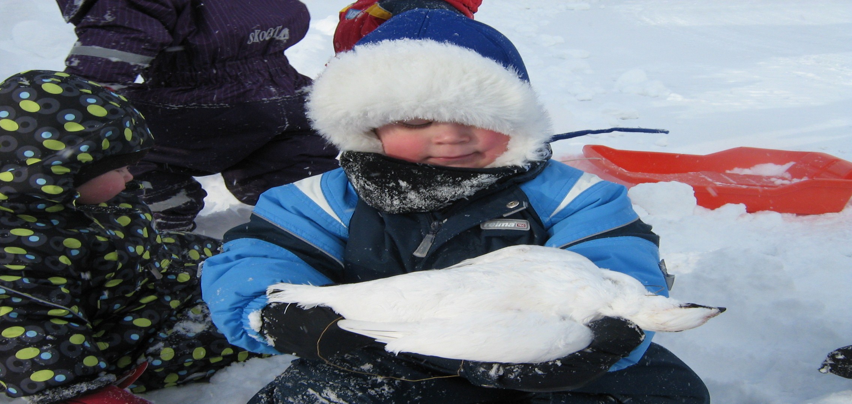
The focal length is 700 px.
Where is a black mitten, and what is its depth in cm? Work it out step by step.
Location: (555, 370)
Edge pixels: (418, 361), (643, 339)
Apparent size = sqrt((643 - 418)^2 + (361 - 339)^2) = 226 px
Real size: about 18.1 cm
Distance from the camera = focal length * real size / apparent size = 700 * 18.1 / 226 = 56.1 cm
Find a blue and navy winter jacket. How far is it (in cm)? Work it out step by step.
Location: (389, 243)
Edge pixels: (204, 263), (647, 226)
Apparent size = sqrt((647 - 204)^2 + (263 - 226)^2) = 445 px
Real size: about 47.0 cm
Distance from the camera = focal length * real size / apparent size = 700 * 47.0 / 445 = 73.9 cm
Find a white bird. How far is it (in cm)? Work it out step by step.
Location: (495, 307)
Edge pixels: (270, 300), (723, 310)
Apparent size = sqrt((723 - 270)^2 + (310 - 300)^2) = 453 px
Real size: about 36.7 cm
Distance from the camera = focal length * real size / apparent size = 700 * 36.7 / 453 = 56.7 cm
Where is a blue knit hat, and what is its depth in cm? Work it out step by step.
Location: (430, 84)
Edge pixels: (316, 79), (534, 91)
Apparent size = sqrt((534 - 316)^2 + (91 - 79)^2) = 218 px
Real size: about 22.9 cm
Distance from the camera = focal length * real size / apparent size = 700 * 22.9 / 218 = 73.5 cm
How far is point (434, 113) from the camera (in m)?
0.71
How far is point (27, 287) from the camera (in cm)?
71.9
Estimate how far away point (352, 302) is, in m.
0.60
